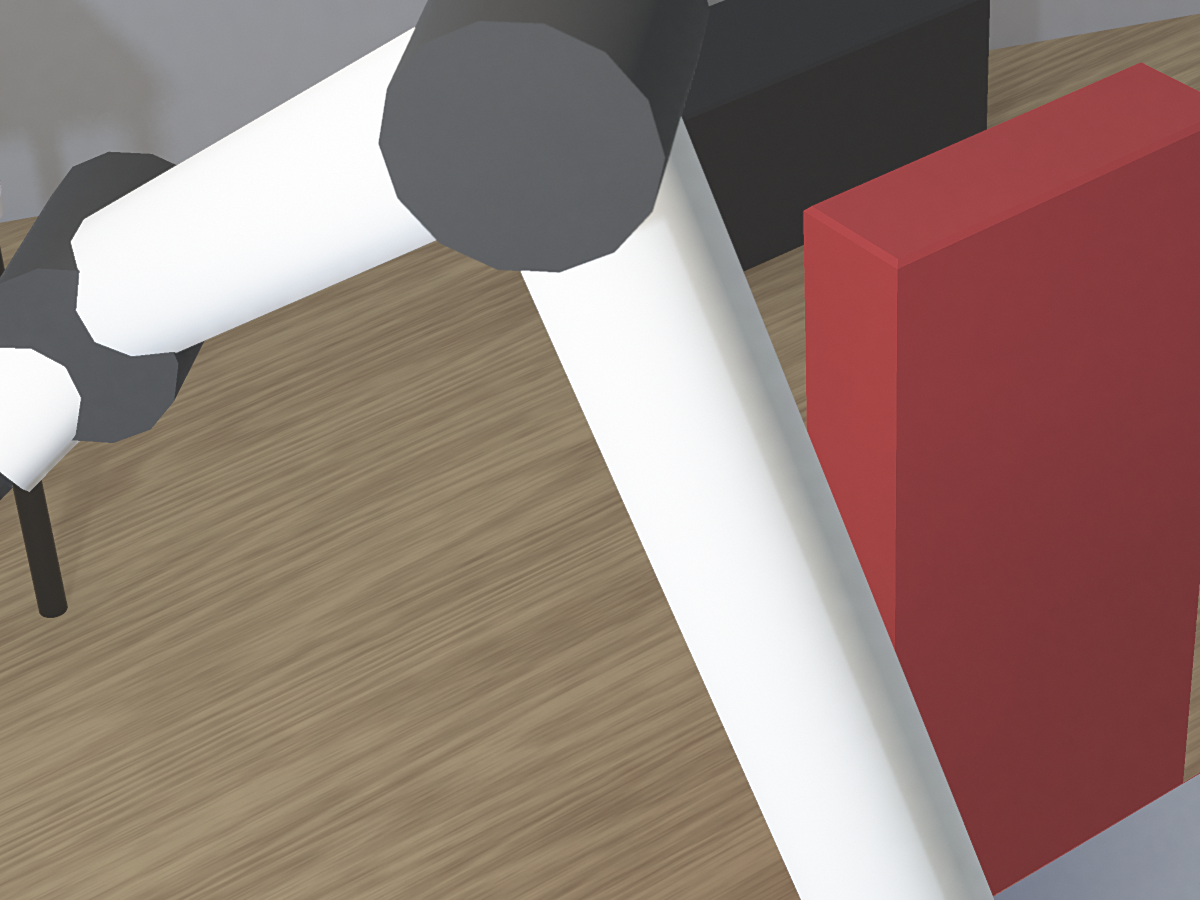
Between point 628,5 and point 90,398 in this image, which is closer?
point 628,5

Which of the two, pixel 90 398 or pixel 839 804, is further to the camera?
pixel 90 398

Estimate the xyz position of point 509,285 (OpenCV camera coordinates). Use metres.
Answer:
(-0.101, -0.184, 3.269)

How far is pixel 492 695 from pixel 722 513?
1.912m

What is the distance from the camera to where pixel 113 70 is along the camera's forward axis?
3.369 metres

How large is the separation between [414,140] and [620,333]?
80 mm

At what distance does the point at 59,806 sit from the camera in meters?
2.606

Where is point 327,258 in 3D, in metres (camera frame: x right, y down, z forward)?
(-0.080, -0.056, 0.857)

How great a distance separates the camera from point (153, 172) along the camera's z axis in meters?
1.041

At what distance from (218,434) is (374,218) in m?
2.272

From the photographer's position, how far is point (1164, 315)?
2.069m

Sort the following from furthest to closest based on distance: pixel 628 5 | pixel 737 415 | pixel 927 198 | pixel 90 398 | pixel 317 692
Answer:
pixel 317 692 → pixel 927 198 → pixel 90 398 → pixel 737 415 → pixel 628 5

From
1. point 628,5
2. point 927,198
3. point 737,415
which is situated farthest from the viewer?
point 927,198

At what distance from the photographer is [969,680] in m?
2.130

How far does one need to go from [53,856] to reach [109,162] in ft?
5.266

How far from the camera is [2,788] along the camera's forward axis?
2.629m

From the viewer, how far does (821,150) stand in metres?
3.246

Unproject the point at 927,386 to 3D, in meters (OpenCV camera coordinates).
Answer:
(0.218, -0.042, 1.947)

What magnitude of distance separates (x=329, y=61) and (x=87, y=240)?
8.141 ft

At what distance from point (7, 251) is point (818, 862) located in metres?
2.648

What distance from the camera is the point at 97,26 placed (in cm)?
333.4

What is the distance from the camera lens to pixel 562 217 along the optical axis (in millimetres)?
739

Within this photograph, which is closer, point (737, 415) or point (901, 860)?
point (737, 415)
